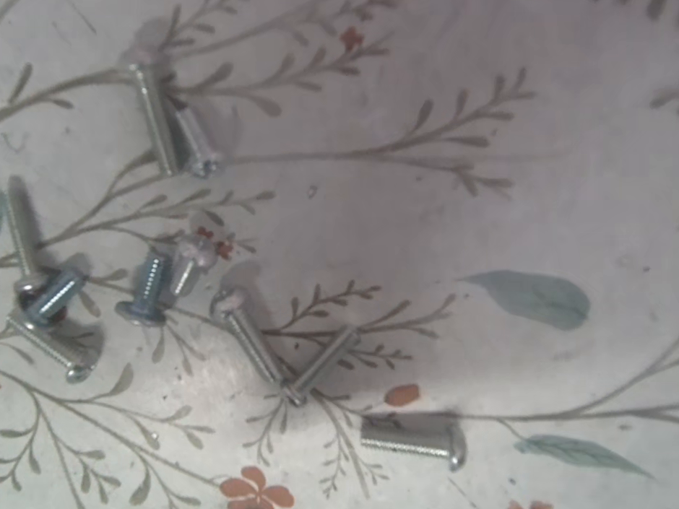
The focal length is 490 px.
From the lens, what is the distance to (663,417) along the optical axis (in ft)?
0.406

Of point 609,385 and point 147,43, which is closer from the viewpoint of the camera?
point 147,43

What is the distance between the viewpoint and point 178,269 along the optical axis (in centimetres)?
10.4

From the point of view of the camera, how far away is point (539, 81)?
0.335 feet

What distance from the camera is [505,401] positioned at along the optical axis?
122 millimetres

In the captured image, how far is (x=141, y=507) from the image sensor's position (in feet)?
0.426

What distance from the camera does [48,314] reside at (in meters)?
0.105

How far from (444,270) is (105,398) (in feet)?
0.298

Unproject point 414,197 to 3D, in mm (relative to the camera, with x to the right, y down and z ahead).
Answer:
(15, -11, 107)

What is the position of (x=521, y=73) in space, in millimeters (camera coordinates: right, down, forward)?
(33, -32, 102)

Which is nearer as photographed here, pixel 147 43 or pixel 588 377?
pixel 147 43

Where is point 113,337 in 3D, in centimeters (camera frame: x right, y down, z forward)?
(-5.8, 2.0, 11.5)

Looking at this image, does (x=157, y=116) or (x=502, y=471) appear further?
(x=502, y=471)

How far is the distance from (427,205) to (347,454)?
0.062 metres

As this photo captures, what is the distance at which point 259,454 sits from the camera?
0.410 feet

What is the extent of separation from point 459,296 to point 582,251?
2.5 cm

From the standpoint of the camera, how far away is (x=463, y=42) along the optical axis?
10.0 cm

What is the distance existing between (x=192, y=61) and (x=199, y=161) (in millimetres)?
20

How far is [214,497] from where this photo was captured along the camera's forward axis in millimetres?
129

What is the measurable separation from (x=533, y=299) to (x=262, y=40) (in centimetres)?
7.7

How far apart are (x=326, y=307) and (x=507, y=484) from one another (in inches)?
2.48
